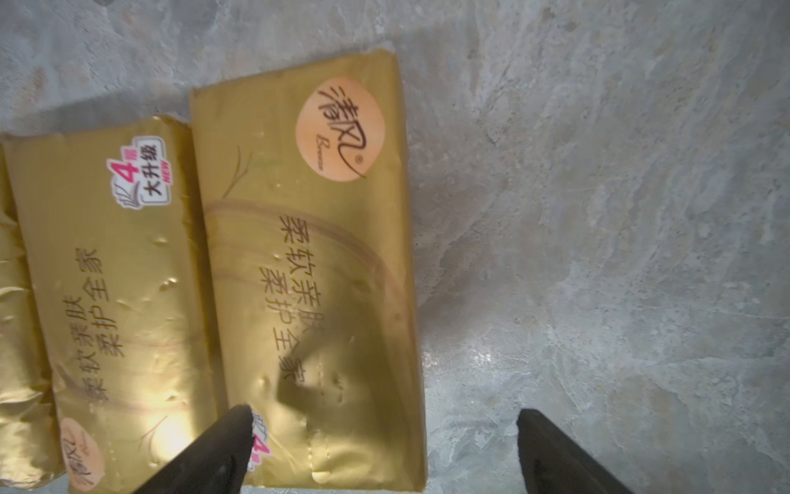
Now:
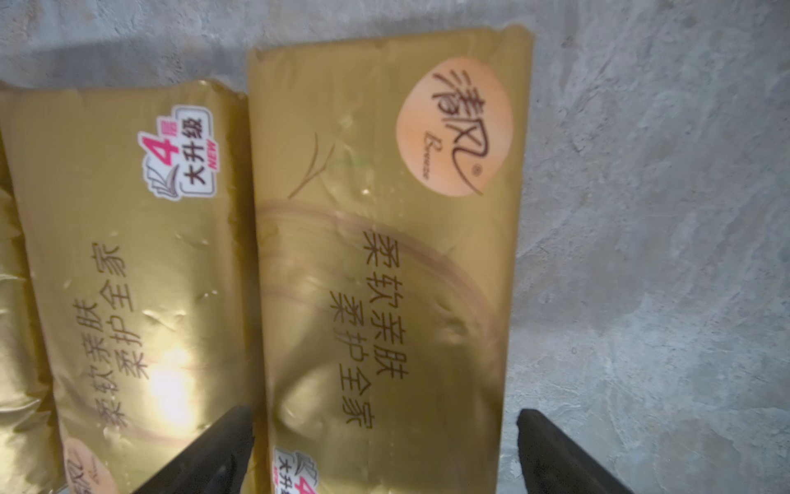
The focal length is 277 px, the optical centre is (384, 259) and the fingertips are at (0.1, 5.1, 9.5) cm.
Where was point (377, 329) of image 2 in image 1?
[298, 295]
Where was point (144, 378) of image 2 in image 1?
[120, 356]
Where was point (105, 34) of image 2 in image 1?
[97, 91]
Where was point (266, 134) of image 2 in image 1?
[203, 151]
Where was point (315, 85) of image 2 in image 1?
[236, 110]
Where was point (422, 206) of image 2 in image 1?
[321, 192]
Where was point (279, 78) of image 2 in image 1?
[210, 108]
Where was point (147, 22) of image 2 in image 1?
[129, 78]
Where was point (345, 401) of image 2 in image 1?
[281, 360]
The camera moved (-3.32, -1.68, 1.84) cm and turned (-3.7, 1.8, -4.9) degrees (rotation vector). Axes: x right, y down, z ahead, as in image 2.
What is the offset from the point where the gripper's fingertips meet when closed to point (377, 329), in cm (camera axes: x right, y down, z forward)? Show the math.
Same point in image 1: (298, 295)
Lens distortion: small
Corrected for the turn = (298, 295) rotated by (3.7, -1.8, 4.9) degrees = (287, 269)
Shift in x = 287 - 377 = -90 px
Pixels from centre = 287 - 384 = -97 px
Depth = (focal length * move right - pixels from centre * move ahead) / shift = (277 * (-3.32) - (-97) * 1.84) / (-90) = (-919.64 - (-178.48)) / (-90) = -741.16 / (-90) = 8.2 cm
Right of the camera ~ -0.2 cm
Down from the camera ~ 1.9 cm
From the fingertips = (right, down, depth) - fingertips = (-0.2, 1.9, 8.2) - (0.1, 5.1, 9.5) = (-0.3, -3.2, -1.3) cm
Between the fingers? no
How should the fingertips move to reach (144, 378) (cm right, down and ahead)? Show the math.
Same point in image 1: (120, 356)
Lens distortion: small
Corrected for the turn = (120, 356) rotated by (3.7, -1.8, 4.9) degrees = (101, 316)
Shift in y = 316 - 378 = -62 px
Pixels from centre = 316 - 259 = 57 px
Depth = (focal length * move down - pixels from centre * move ahead) / shift = (277 * (-1.68) - 57 * 1.84) / (-62) = (-465.36 - 104.88) / (-62) = -570.24 / (-62) = 9.2 cm
Right of the camera ~ -8.0 cm
Down from the camera ~ 3.7 cm
From the fingertips = (right, down, depth) - fingertips = (-8.0, 3.7, 9.2) - (0.1, 5.1, 9.5) = (-8.1, -1.4, -0.3) cm
Between the fingers? no
